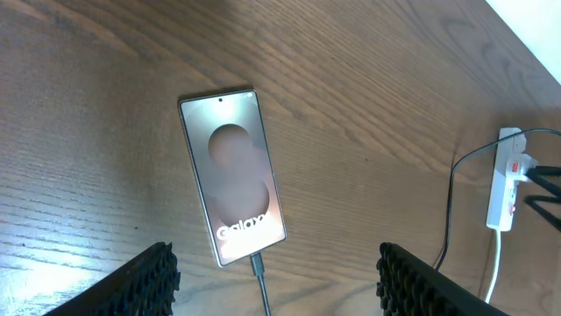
depth of the phone at pixel x=221, y=118
Use inches. -> 11 inches
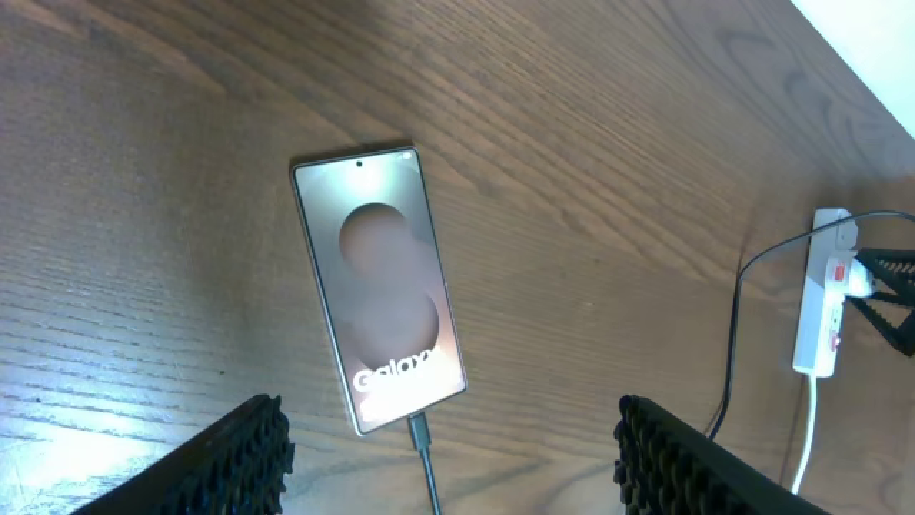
depth of the phone at pixel x=360, y=192
Use inches. -> 11 inches
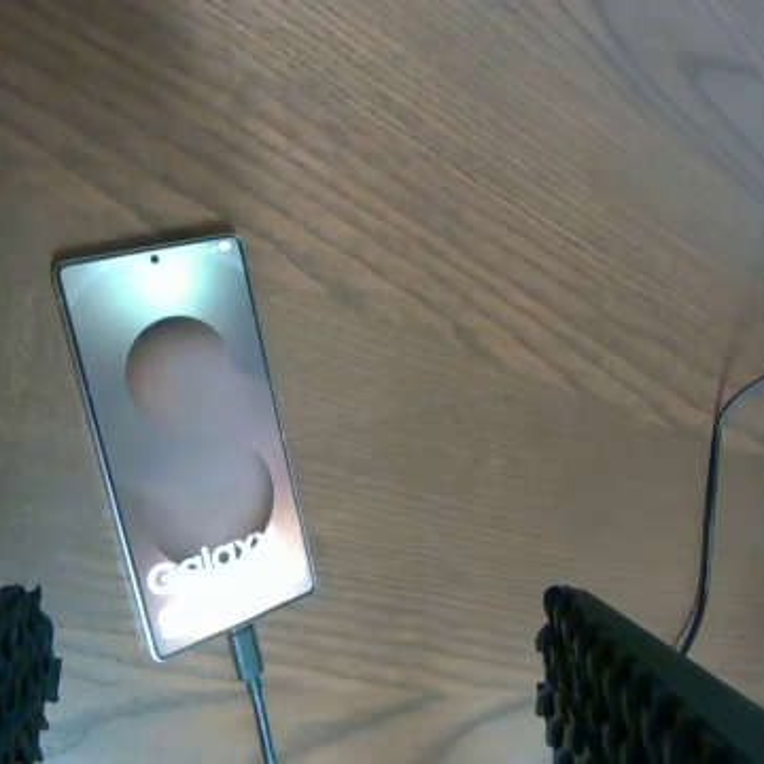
depth of the phone at pixel x=160, y=308
Use inches. -> 11 inches
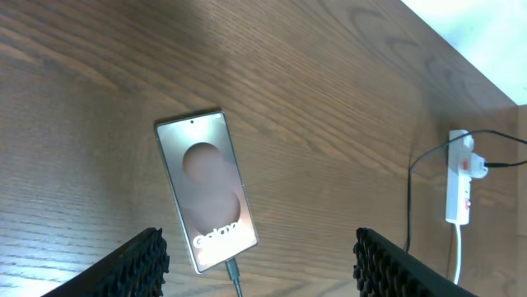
depth of the phone at pixel x=194, y=141
Use inches. -> 11 inches
